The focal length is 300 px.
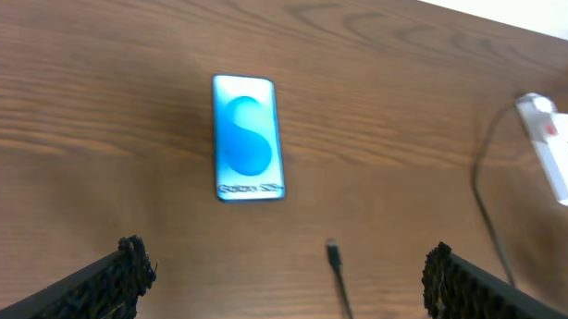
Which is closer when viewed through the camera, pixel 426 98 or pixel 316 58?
pixel 316 58

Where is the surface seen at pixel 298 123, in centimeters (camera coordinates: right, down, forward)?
(1.8, -4.6, 38.7)

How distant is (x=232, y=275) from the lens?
0.296m

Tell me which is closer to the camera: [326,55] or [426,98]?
[326,55]

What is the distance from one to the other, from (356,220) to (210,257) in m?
0.175

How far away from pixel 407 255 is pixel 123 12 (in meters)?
0.457

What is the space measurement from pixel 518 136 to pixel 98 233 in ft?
2.138

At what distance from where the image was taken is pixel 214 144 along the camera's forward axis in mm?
339

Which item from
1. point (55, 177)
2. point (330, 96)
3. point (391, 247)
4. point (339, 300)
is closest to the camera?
point (55, 177)

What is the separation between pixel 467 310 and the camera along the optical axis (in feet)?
0.255

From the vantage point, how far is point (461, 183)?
0.442m

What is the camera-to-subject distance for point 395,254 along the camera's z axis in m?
0.363

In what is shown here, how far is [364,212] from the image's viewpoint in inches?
14.59

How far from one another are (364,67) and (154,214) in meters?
0.363

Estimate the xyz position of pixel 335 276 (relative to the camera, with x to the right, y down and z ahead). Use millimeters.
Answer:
(56, 129, 329)

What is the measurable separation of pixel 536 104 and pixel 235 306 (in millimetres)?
612

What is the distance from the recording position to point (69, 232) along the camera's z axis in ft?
0.870

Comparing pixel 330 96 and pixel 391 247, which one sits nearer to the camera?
pixel 391 247

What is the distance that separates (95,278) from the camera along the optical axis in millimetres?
74

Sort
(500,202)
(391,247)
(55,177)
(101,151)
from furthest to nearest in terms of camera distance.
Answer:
(500,202), (391,247), (101,151), (55,177)

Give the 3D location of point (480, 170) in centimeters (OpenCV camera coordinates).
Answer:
(30.8, 1.8, 46.6)

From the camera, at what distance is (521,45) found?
65.6 centimetres

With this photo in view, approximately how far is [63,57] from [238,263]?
0.940ft
